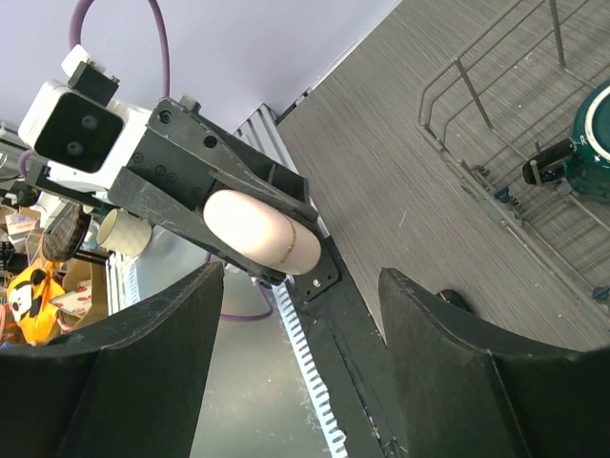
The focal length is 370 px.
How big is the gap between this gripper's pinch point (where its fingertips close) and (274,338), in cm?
43.0

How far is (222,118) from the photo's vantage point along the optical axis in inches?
28.87

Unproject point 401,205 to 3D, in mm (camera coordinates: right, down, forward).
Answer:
(125, -30, 488)

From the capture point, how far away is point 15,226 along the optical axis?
2857mm

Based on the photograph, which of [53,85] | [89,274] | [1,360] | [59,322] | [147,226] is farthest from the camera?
[89,274]

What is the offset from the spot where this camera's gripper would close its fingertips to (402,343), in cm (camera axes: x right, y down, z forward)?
(3.1, 1.6, -3.9)

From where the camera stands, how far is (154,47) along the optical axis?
0.589 m

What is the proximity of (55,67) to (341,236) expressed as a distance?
504 millimetres

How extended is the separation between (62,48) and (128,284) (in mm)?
503

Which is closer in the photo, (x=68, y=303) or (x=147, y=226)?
(x=147, y=226)

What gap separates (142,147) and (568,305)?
1.275 feet

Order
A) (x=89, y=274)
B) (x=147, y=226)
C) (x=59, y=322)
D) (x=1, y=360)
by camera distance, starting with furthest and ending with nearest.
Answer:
1. (x=89, y=274)
2. (x=59, y=322)
3. (x=147, y=226)
4. (x=1, y=360)

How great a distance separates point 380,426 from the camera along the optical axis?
0.422m

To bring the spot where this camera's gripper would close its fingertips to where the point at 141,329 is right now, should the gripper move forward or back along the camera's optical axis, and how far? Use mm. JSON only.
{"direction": "back", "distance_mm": 69}

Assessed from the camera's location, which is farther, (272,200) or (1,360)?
(272,200)

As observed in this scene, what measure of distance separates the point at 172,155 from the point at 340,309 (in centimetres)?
33.5

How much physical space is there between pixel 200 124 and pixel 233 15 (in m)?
0.479

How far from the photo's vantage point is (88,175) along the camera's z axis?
0.772ft

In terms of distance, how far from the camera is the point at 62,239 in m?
1.546

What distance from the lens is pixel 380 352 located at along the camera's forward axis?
0.448 m

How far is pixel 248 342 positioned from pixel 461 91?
0.471 metres

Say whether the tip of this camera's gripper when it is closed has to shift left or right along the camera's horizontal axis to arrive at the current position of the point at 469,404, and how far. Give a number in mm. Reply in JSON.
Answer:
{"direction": "right", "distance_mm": 32}

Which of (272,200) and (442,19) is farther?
(442,19)

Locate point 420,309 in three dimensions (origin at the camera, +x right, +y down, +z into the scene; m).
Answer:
(0.029, 0.021, 0.095)

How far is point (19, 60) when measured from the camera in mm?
541

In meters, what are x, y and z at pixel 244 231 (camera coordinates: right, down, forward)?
(-0.024, 0.001, 0.147)

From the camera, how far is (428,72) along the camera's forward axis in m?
0.521
